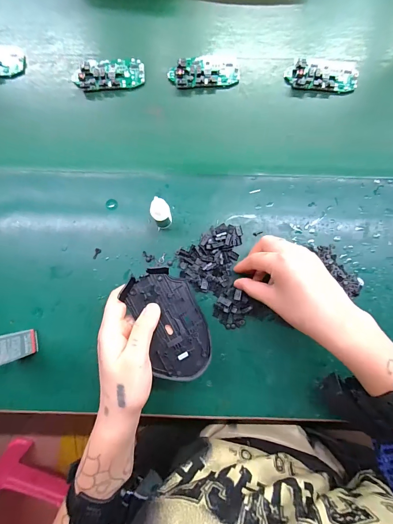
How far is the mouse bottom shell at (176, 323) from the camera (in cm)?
29.2
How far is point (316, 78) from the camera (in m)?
0.392
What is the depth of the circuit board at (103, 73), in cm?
40.2
